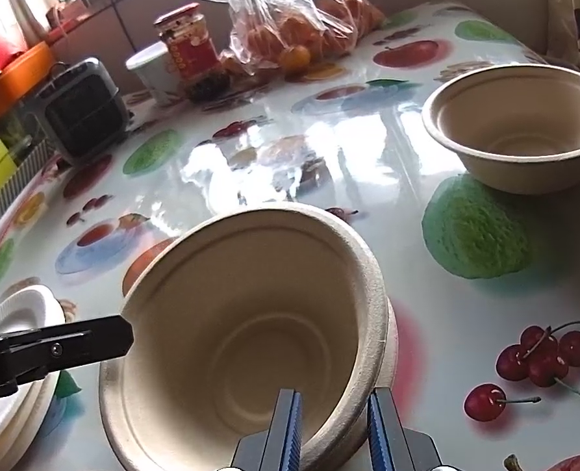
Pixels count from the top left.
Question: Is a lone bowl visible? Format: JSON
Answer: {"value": true}

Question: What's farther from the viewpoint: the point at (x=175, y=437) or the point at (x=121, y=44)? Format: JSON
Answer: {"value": "point at (x=121, y=44)"}

